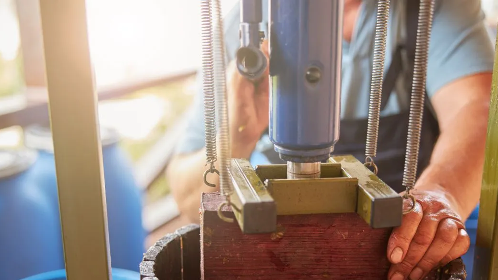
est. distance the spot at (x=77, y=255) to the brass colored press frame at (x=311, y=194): 29.1 cm
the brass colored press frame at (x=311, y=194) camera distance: 107.7 cm
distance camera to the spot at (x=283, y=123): 107.6 cm
